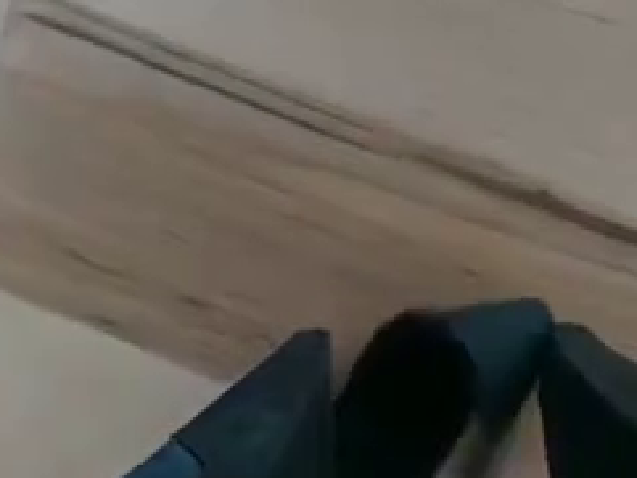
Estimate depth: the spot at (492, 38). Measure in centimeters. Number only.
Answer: 10.2
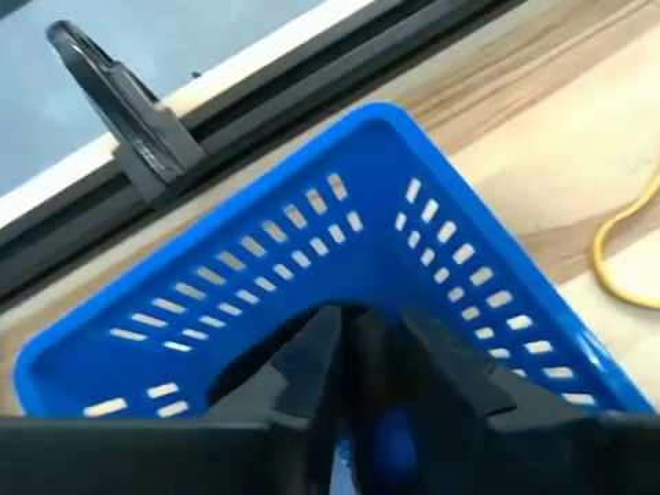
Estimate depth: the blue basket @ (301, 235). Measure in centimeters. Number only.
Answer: 13.2
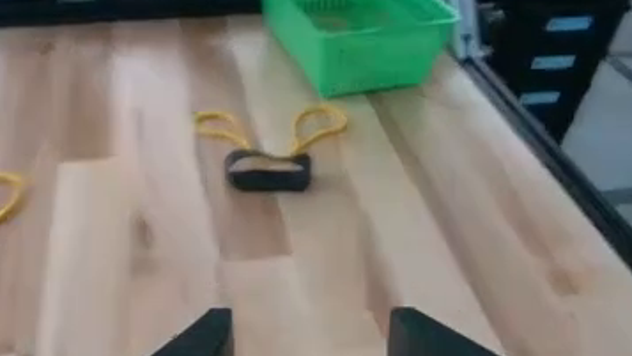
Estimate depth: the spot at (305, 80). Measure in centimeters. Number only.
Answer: 45.9
